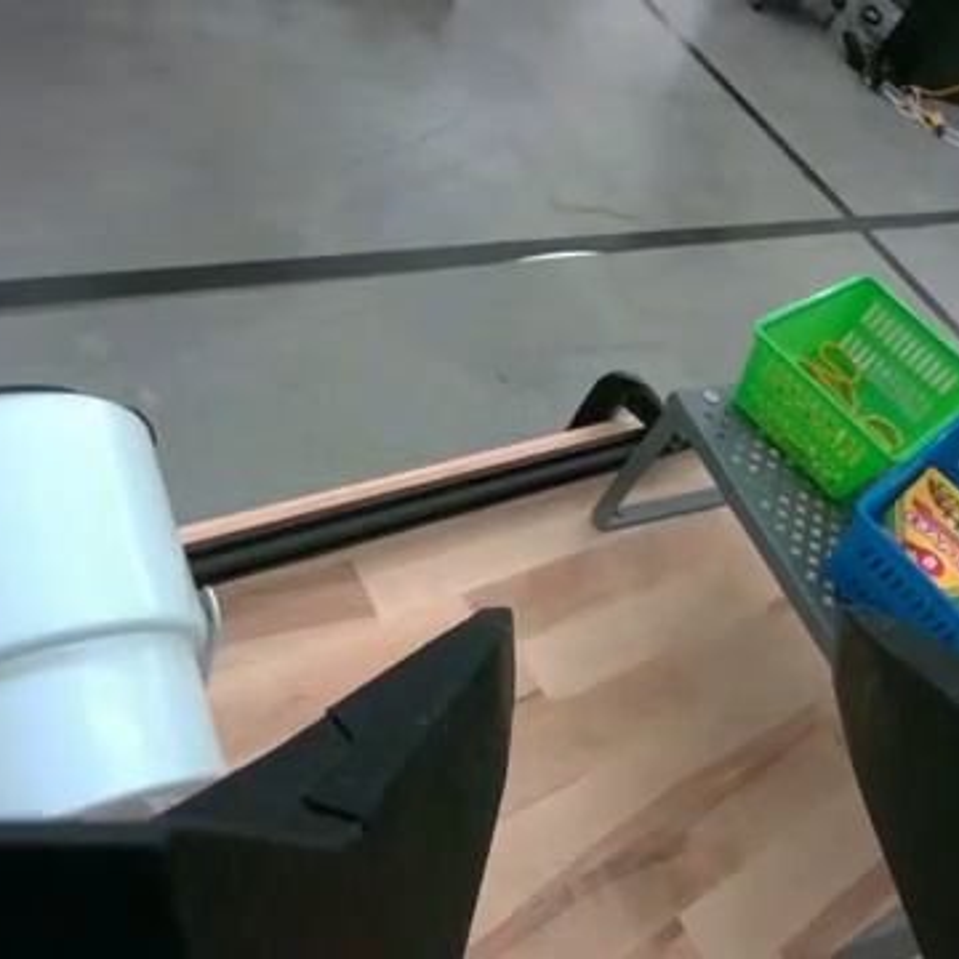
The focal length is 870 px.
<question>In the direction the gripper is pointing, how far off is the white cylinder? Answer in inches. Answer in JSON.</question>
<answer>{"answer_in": 5.8}</answer>
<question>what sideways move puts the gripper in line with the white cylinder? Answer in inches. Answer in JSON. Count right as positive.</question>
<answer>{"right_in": -7.9}</answer>
